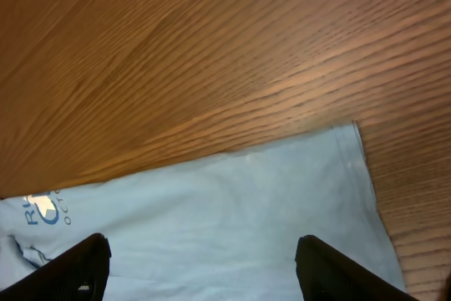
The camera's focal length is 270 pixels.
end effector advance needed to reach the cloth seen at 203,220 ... 17.9 cm.
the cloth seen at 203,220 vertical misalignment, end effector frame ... Down: 13.3 cm.
